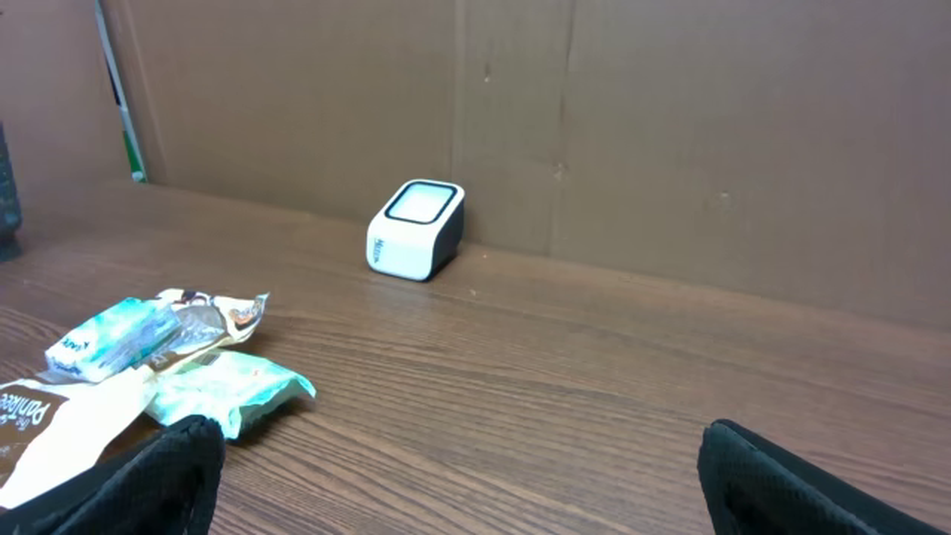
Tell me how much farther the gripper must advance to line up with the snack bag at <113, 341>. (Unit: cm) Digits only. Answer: 22.0
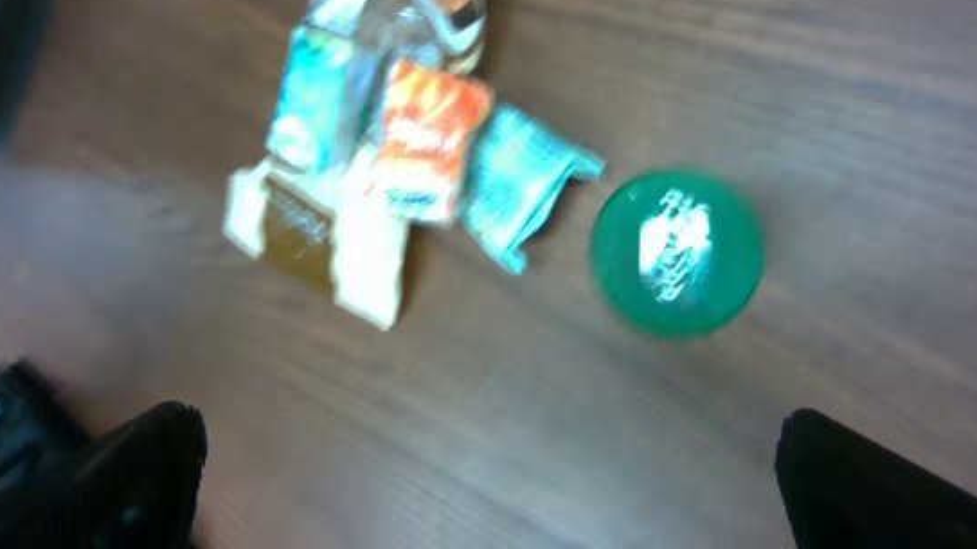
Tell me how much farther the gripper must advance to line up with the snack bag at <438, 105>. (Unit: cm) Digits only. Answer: 21.2
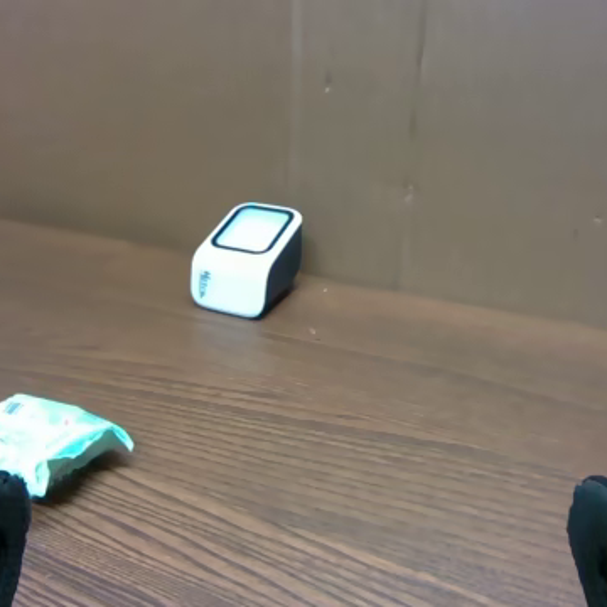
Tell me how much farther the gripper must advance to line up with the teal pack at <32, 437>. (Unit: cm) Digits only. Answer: 20.4
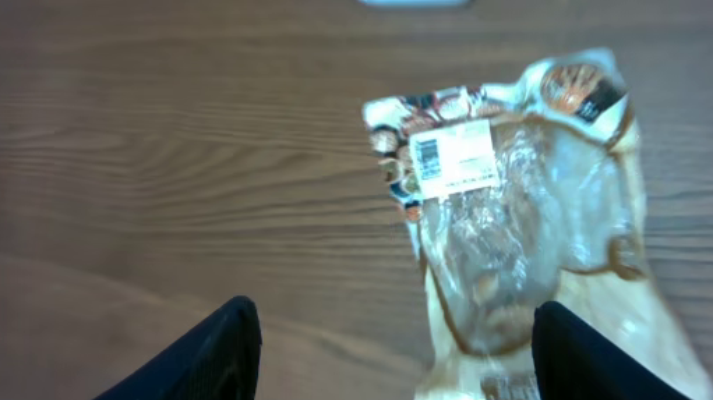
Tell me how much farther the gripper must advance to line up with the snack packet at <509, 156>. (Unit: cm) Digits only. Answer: 19.0
